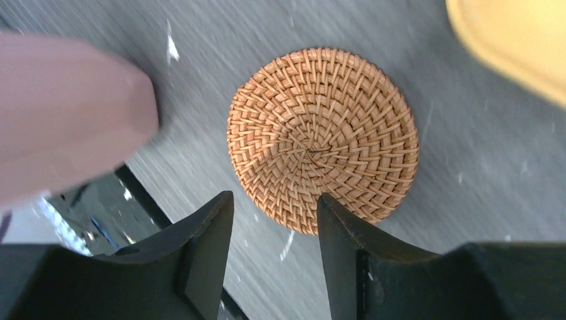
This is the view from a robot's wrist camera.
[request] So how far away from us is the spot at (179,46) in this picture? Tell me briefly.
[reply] 16.6cm, roughly.
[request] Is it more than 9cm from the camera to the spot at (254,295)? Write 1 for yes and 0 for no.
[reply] 1
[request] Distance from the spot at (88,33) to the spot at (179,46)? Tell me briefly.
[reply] They're about 7.9cm apart.
